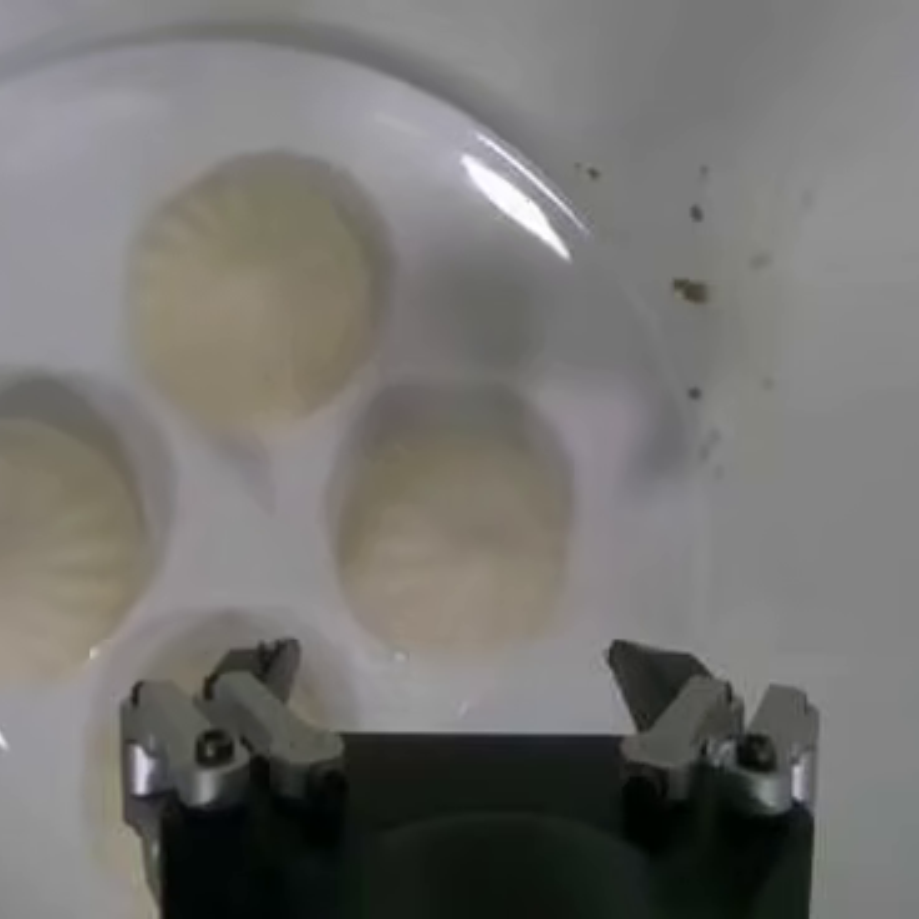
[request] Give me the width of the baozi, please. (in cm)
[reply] About 9.4 cm.
